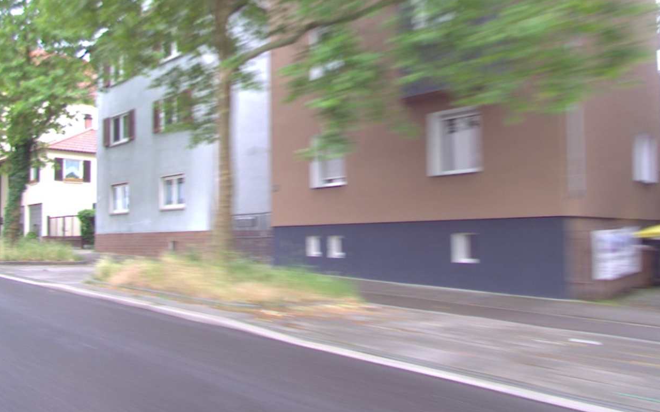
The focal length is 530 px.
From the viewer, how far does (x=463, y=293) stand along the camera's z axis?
11782 millimetres

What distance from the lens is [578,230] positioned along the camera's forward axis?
35.1ft

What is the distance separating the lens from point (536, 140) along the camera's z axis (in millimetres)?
11030

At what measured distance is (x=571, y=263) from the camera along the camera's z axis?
10677mm

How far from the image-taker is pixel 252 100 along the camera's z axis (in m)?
21.5

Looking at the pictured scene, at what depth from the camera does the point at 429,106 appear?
12959mm

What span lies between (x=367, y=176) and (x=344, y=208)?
1166 millimetres

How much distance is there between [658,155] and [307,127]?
36.7ft

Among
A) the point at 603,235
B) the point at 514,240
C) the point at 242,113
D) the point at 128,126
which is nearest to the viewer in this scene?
the point at 514,240

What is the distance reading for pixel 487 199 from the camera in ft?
38.8

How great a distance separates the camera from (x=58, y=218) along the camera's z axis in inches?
1284

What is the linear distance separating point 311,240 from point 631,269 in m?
8.52

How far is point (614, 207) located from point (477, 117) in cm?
427

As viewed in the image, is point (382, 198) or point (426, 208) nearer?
point (426, 208)

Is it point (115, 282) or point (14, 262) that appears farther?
point (14, 262)

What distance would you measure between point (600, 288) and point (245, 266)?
22.8ft

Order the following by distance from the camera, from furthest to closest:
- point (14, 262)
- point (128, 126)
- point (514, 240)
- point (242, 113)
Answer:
point (128, 126) → point (242, 113) → point (14, 262) → point (514, 240)

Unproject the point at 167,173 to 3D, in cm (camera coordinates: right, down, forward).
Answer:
(-650, -129, 2185)

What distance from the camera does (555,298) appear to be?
423 inches

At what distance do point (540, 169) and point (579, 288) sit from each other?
253cm

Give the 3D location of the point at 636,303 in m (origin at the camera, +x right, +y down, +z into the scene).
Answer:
(6.35, 1.97, 10.75)

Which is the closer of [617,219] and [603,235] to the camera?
[603,235]

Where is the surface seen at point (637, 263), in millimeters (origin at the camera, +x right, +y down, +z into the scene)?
(6912, 1248, 11623)
